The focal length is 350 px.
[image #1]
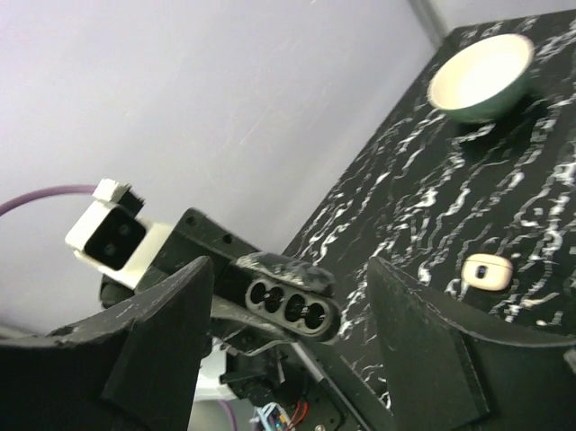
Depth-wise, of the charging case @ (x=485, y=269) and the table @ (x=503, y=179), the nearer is the charging case.
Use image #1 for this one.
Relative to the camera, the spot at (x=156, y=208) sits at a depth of 67.9 centimetres.
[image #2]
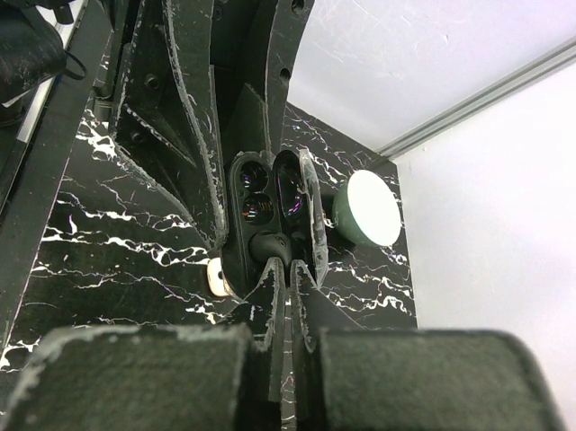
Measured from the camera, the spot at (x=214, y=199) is 15.0 centimetres away.
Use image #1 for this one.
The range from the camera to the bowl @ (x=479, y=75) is 60.9 centimetres.
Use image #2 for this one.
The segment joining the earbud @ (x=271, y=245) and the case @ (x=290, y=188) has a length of 2.8 centimetres.
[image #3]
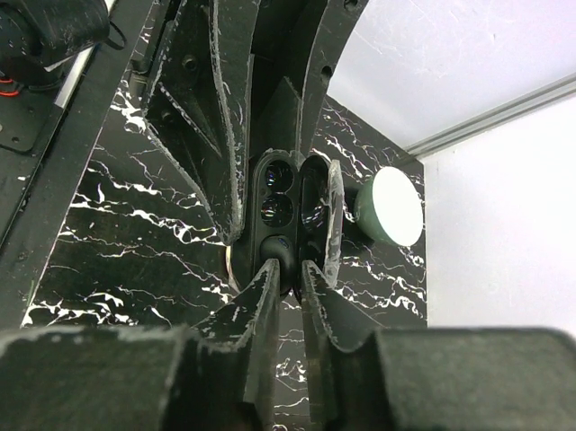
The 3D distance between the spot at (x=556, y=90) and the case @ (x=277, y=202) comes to 77.8 centimetres.
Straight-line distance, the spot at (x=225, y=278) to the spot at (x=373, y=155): 46.0 centimetres.
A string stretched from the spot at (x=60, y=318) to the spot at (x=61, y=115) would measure 22.8 centimetres.
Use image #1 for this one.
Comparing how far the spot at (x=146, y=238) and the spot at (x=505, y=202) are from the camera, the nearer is the spot at (x=146, y=238).
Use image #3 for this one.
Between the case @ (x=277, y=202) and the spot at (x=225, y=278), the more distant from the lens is the spot at (x=225, y=278).
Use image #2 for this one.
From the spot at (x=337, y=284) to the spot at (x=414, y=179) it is 39.0 centimetres.
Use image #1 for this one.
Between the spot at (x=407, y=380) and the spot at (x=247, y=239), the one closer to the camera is the spot at (x=407, y=380).
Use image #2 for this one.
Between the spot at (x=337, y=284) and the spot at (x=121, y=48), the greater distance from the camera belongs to the spot at (x=337, y=284).
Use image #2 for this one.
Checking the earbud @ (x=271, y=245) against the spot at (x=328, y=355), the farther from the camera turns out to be the earbud @ (x=271, y=245).
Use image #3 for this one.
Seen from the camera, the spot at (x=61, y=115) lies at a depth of 40.5 centimetres.
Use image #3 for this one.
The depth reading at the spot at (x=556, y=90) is 67.7 centimetres.
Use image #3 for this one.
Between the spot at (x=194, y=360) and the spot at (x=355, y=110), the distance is 79.3 centimetres.
